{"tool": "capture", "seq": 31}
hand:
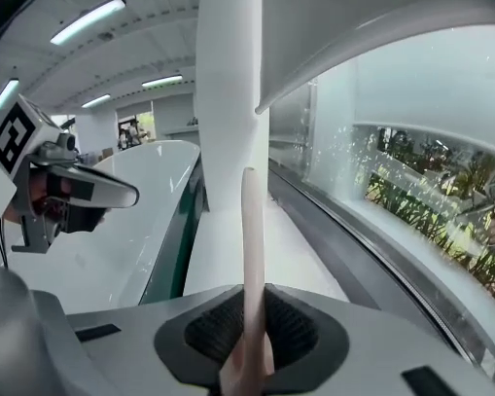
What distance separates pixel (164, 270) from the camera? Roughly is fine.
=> 20 cm
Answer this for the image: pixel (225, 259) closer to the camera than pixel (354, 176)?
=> yes
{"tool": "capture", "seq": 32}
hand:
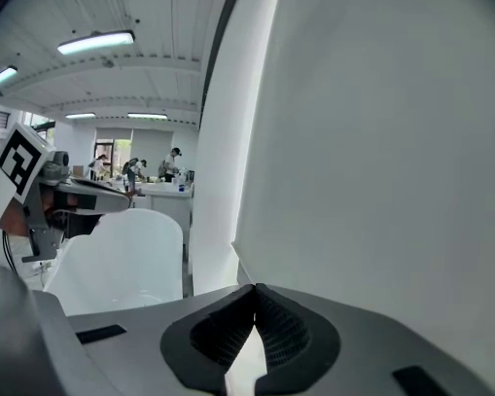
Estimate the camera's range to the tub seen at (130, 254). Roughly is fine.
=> 88 cm
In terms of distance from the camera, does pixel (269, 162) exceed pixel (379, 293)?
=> yes
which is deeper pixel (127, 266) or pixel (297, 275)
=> pixel (127, 266)
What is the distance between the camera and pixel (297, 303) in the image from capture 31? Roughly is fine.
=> 7 cm
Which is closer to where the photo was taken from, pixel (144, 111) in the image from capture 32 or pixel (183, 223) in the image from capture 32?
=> pixel (183, 223) in the image from capture 32
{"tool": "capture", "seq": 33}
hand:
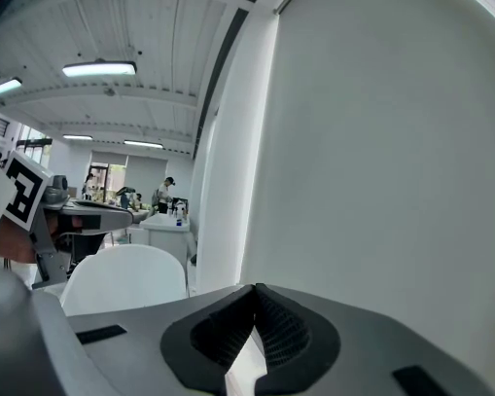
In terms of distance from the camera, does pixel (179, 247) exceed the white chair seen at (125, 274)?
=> yes
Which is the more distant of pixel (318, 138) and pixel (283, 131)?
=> pixel (283, 131)
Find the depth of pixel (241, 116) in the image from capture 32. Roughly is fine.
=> 54 cm
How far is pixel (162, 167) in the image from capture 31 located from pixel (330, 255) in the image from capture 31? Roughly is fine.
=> 103 cm
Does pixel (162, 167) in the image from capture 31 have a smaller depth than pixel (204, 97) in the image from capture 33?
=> yes
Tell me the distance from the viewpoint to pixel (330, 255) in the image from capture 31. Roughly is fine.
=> 26 cm
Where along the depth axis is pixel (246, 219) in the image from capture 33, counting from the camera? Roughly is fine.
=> 64 cm
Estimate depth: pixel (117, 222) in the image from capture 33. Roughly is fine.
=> 18 cm
